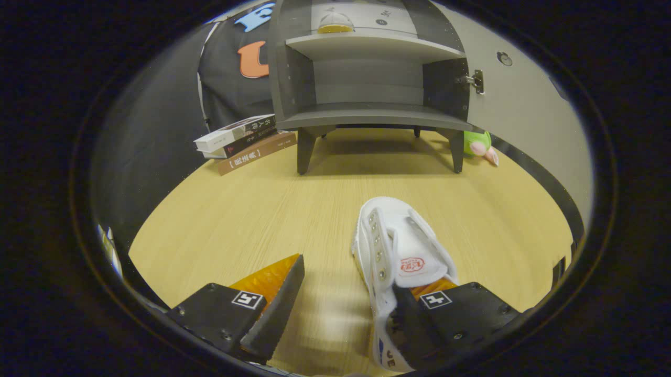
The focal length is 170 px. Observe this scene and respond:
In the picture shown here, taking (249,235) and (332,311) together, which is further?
(249,235)

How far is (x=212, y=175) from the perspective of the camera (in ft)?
1.34

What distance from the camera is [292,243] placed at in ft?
0.66

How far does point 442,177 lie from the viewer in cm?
31.9

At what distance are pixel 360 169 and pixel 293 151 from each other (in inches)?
9.06

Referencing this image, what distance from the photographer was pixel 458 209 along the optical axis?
231 mm

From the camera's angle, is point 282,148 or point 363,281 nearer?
point 363,281

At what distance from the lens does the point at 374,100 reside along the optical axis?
472mm

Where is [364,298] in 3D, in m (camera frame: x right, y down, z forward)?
(0.023, 0.114, 0.137)

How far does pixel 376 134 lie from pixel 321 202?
0.44 m

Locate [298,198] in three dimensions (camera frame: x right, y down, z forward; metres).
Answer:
(-0.072, 0.005, 0.285)

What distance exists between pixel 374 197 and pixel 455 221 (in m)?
0.14

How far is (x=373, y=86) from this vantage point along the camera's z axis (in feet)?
1.43

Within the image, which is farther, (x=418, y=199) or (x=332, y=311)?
(x=418, y=199)

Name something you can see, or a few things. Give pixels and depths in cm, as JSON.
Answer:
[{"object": "table", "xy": [272, 220], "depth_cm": 23.9}]

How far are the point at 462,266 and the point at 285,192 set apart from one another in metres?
0.30

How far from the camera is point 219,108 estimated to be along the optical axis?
23.12 inches

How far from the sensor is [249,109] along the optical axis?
2.021ft
